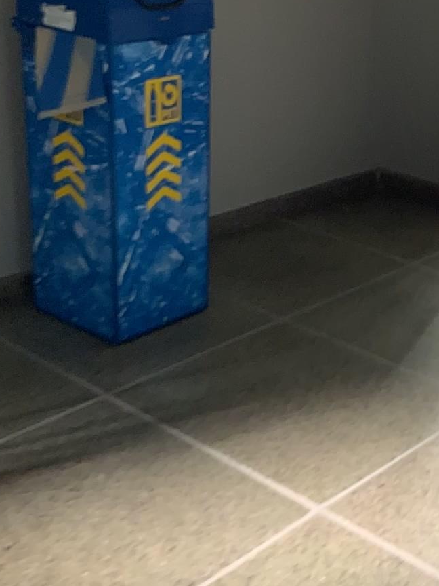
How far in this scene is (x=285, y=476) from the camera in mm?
2526

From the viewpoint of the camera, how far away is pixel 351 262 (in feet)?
12.2

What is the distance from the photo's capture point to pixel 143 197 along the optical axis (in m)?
2.99

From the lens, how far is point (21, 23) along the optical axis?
9.90ft

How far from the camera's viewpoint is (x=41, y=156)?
3.11 m

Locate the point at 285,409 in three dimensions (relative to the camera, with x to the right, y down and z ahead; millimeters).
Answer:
(169, 299, 2800)

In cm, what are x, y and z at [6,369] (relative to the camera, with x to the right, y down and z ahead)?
(-56, 20, 298)

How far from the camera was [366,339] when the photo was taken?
10.4ft

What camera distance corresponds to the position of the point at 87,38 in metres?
2.82

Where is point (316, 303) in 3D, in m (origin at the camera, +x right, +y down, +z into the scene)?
(0.30, 0.03, 3.40)

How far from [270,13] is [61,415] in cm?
182

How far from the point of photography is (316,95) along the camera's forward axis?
13.9ft

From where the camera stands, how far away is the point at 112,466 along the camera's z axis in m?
2.57
